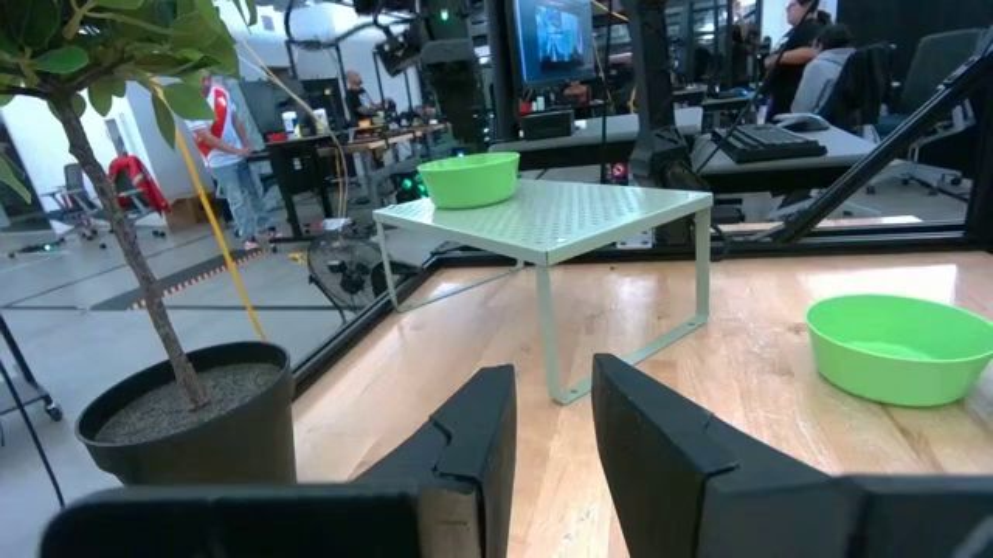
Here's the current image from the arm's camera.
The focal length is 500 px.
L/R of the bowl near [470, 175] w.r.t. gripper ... left
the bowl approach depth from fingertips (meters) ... 0.444
